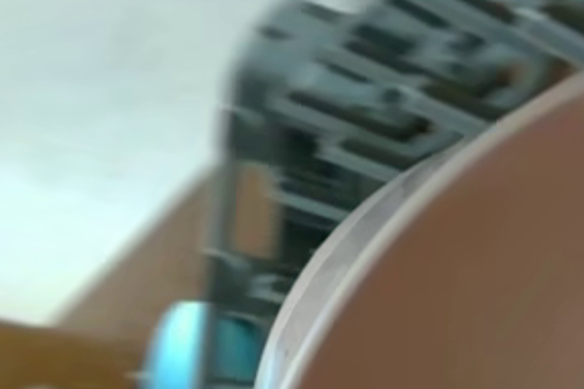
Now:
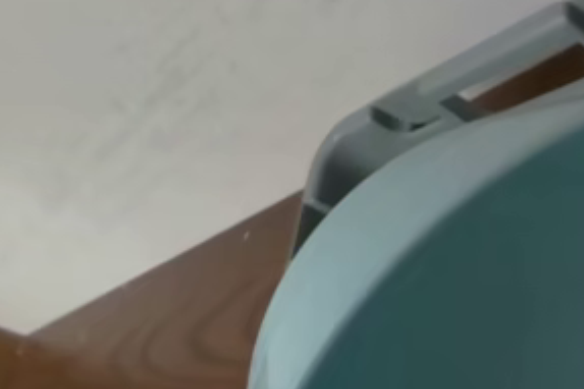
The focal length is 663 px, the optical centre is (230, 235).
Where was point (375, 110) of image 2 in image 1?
[264, 28]
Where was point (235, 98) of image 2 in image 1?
[175, 53]
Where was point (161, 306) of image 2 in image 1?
[153, 257]
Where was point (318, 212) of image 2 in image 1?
[236, 114]
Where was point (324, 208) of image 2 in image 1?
[240, 110]
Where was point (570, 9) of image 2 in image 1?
out of view
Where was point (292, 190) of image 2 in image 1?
hidden
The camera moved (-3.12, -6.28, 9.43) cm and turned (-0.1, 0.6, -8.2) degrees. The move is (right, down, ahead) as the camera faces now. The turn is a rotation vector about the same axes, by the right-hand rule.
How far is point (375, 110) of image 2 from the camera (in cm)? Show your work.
Match in image 1: (264, 28)
Lens distortion: small
With the camera's turn undone = (264, 28) rotated by (0.1, -0.6, 8.2) degrees = (286, 33)
Parallax in x = 286 - 375 = -89 px
Pixels from centre = 286 - 230 = 56 px
Depth = (focal length * move right - pixels from centre * move ahead) / parallax = (663 * (-3.12) - 56 * 9.43) / (-89) = (-2068.56 - 528.08) / (-89) = -2596.64 / (-89) = 29.2 cm
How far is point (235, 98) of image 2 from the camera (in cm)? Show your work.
Match in image 1: (175, 53)
Lens distortion: small
With the camera's turn undone = (175, 53) rotated by (0.1, -0.6, 8.2) degrees = (195, 45)
Parallax in y = 45 - 98 = -53 px
Pixels from centre = 45 - 235 = -190 px
Depth = (focal length * move down - pixels from centre * move ahead) / parallax = (663 * (-6.28) - (-190) * 9.43) / (-53) = (-4163.64 - (-1791.7)) / (-53) = -2371.94 / (-53) = 44.8 cm
